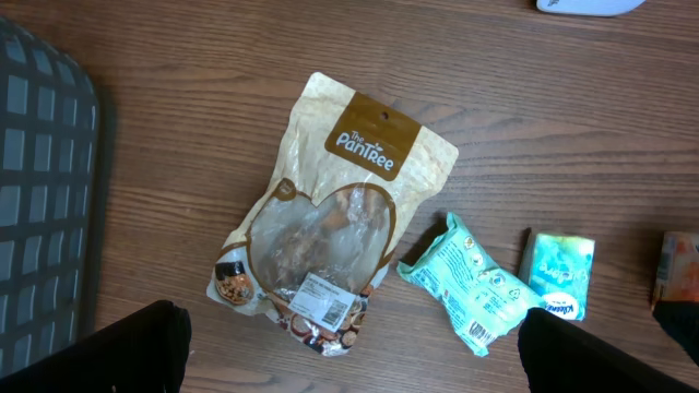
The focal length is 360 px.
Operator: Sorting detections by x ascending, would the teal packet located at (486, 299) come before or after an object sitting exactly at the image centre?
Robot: after
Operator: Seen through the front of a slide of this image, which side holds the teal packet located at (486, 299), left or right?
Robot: right
